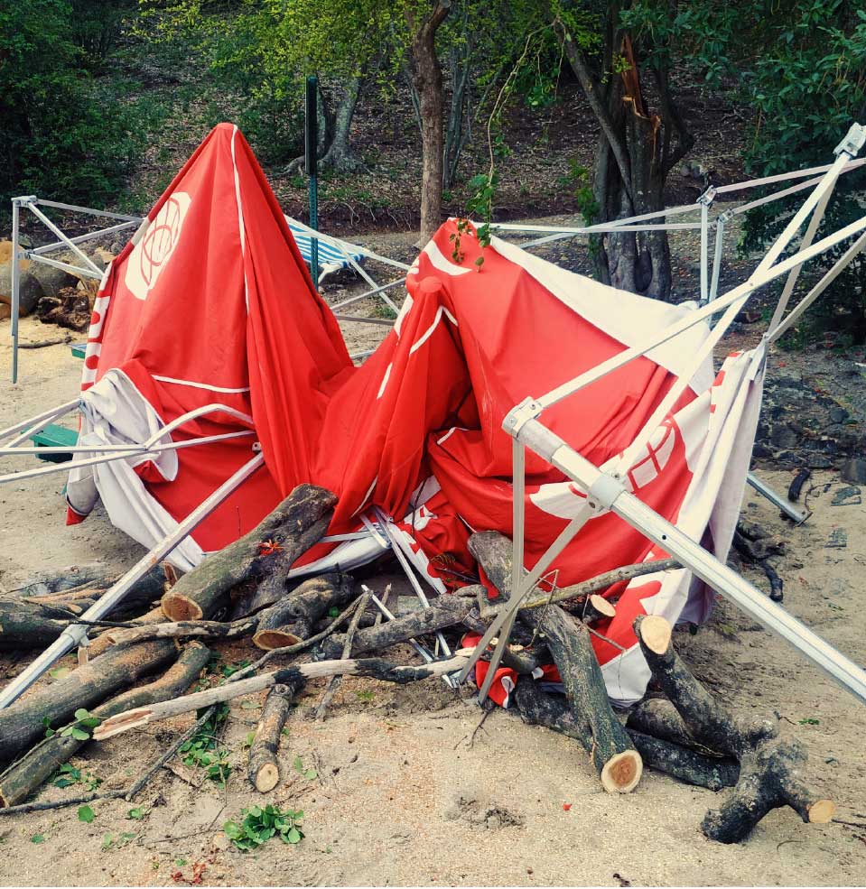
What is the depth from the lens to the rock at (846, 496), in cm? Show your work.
Opposite edges: (830, 500), (863, 498)
Physical span across the view: about 20.8 cm
Span in pixels = sqrt((863 - 830)^2 + (500 - 498)^2) = 33 px
Focal length: about 950 px
Depth = focal length * physical span / span in pixels = 950 * 20.8 / 33 = 598.8 cm
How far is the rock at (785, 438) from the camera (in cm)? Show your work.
Opposite edges: (770, 436), (798, 436)
Physical span across the view: about 19.8 cm
Span in pixels = 798 - 770 = 28 px
Depth = focal length * physical span / span in pixels = 950 * 19.8 / 28 = 671.8 cm
